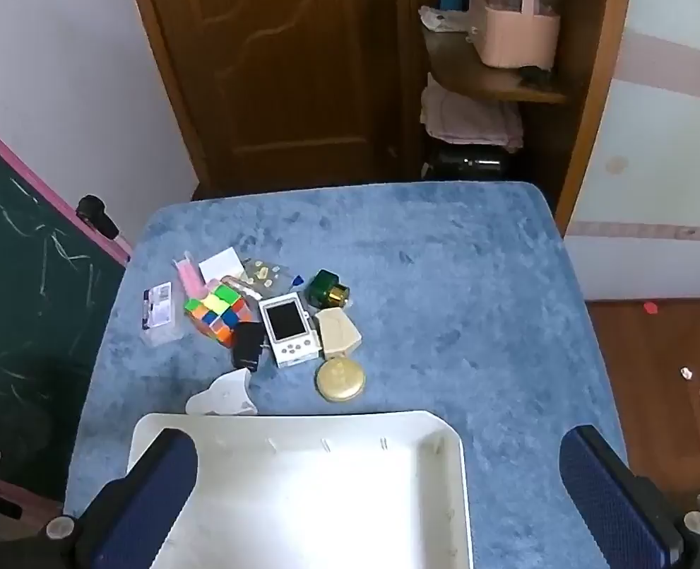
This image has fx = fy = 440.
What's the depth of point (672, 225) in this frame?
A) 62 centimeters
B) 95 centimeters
B)
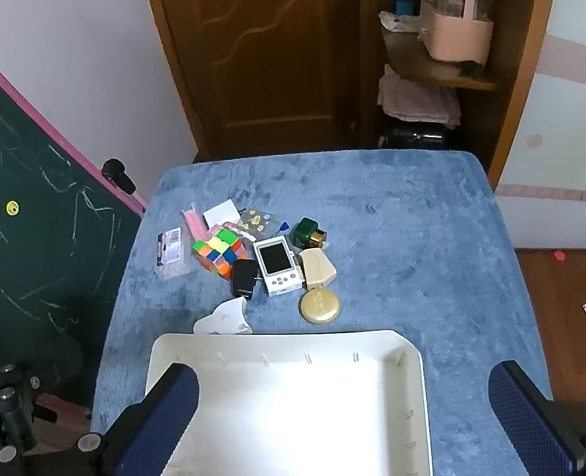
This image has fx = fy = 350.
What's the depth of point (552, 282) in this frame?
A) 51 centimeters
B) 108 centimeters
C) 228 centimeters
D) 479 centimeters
B)
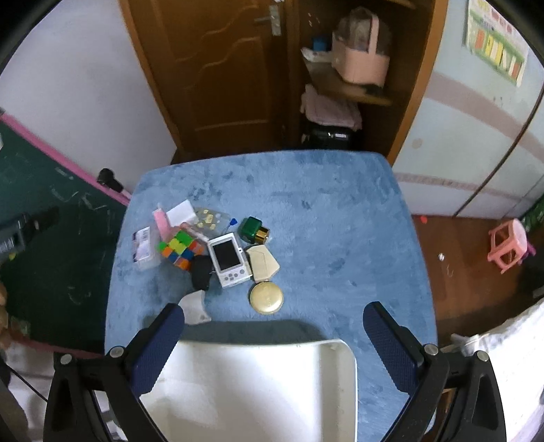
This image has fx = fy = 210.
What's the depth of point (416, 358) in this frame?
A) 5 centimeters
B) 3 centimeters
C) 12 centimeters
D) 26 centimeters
A)
